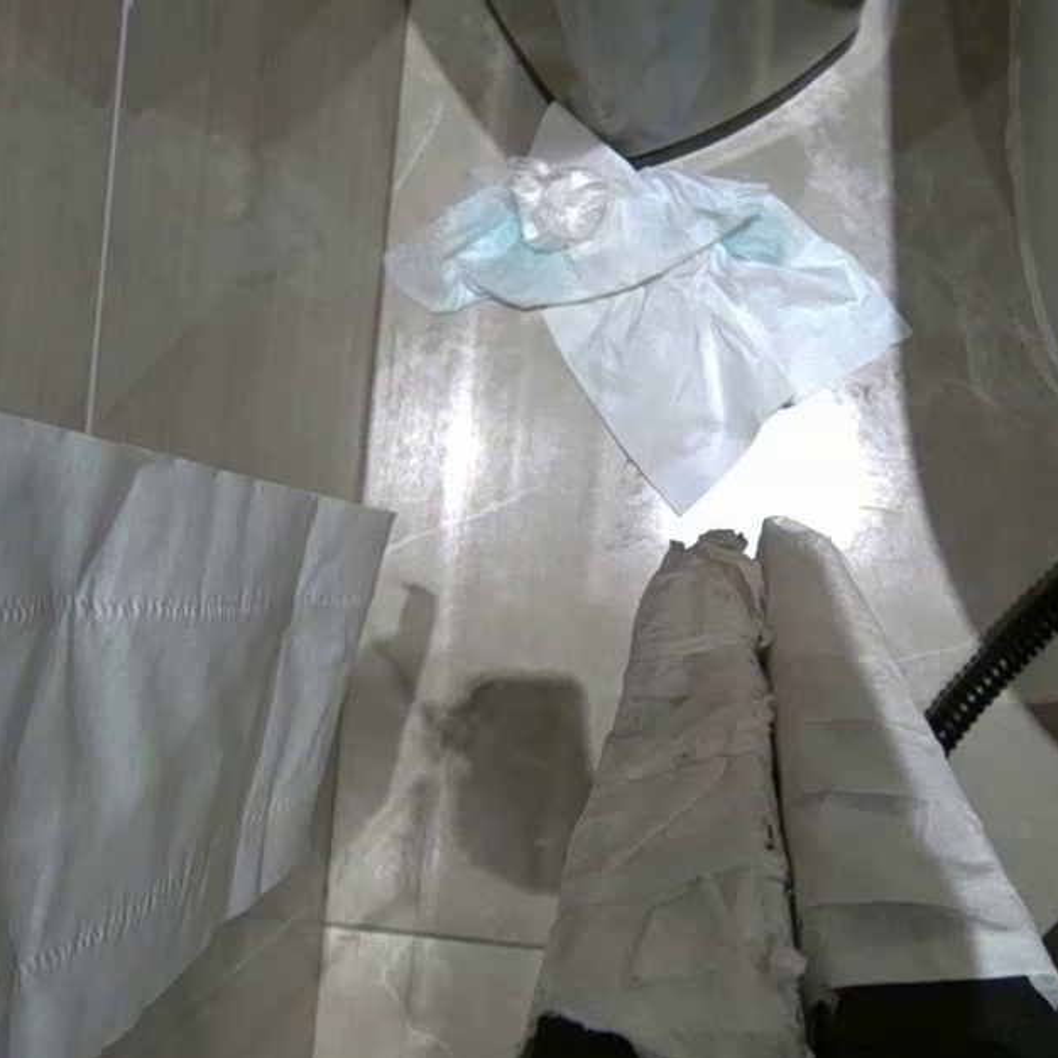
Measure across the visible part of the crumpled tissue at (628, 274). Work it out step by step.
Real span ≈ 19.1 cm
Opposite edges: (508, 179), (792, 405)
Apparent span = sqrt((792 - 508)^2 + (405 - 179)^2) = 363 px
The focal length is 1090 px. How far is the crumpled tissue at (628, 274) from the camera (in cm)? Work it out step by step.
Distance = focal length * real span / apparent span = 1090 * 19.1 / 363 = 57.4 cm
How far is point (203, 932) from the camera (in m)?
0.23
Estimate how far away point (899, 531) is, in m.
0.58
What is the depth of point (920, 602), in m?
0.58
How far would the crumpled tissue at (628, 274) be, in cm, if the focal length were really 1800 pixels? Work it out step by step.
Distance = focal length * real span / apparent span = 1800 * 19.1 / 363 = 94.7 cm
